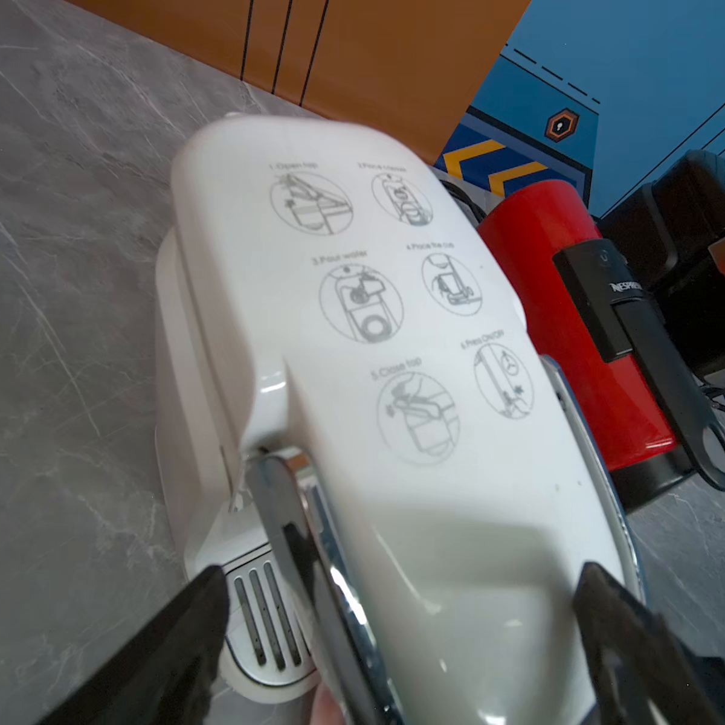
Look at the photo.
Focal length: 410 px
1. Find the left/right offset of the white coffee machine @ column 370, row 315 relative to the tips of the gripper. Answer in a sentence.
With respect to the gripper tips, the lateral displacement of the white coffee machine @ column 370, row 315 is 0.009 meters to the left.
2. Which way, up or down in its own camera frame, should the end effector shift to point directly at the white coffee machine @ column 370, row 315? Answer in a sentence.
To point right at the white coffee machine @ column 370, row 315, the image-frame shift for the gripper is up.
3. Say the depth of the white coffee machine @ column 370, row 315. Answer in a sentence.
The camera's distance to the white coffee machine @ column 370, row 315 comes out to 0.113 meters.
